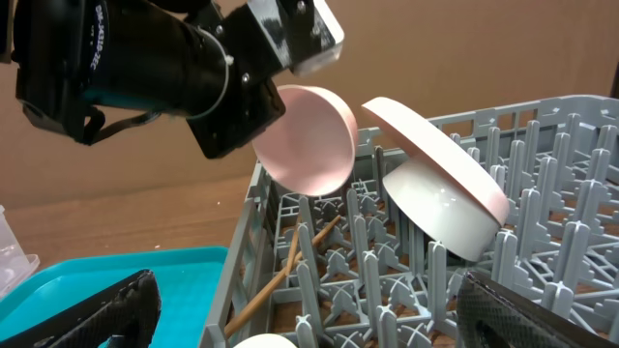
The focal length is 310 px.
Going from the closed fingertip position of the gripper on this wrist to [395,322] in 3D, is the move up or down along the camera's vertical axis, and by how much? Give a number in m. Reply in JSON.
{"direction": "down", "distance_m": 0.058}

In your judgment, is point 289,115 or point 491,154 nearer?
point 289,115

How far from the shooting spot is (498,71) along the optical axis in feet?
1.776

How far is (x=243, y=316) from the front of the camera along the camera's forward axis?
231 mm

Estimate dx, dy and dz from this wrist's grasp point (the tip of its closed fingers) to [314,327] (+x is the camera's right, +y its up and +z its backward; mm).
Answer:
(7, -96, -169)

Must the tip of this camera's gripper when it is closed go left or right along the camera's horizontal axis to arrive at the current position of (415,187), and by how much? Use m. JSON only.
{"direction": "right", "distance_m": 0.096}

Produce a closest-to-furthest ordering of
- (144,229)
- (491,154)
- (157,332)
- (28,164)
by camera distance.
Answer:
(157,332), (491,154), (144,229), (28,164)

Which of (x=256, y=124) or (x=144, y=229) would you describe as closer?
(x=256, y=124)

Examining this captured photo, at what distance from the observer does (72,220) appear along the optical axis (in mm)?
593

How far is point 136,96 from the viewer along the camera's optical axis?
15.2 cm

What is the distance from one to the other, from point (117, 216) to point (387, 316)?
55.9cm

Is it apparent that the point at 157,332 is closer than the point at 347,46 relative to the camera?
Yes

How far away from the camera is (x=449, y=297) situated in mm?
276

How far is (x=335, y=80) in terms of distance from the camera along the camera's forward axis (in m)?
0.557

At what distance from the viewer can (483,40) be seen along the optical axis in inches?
20.51

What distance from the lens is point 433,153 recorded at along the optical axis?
0.250 metres

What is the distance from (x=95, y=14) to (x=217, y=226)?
39.7cm

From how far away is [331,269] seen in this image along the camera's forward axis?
331 millimetres

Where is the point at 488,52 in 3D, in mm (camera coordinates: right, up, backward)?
(310, 204, -529)

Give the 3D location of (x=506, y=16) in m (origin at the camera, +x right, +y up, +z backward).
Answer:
(0.325, 0.254, -0.505)

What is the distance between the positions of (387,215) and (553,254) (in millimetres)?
175

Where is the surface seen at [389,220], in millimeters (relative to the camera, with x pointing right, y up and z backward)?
(107, -62, -405)

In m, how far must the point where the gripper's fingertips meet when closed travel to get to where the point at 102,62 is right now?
0.120

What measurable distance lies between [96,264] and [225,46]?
15.05 inches

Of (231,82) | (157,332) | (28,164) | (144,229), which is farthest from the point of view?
(28,164)

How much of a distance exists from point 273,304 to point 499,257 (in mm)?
212

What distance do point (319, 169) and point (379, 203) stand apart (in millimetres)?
139
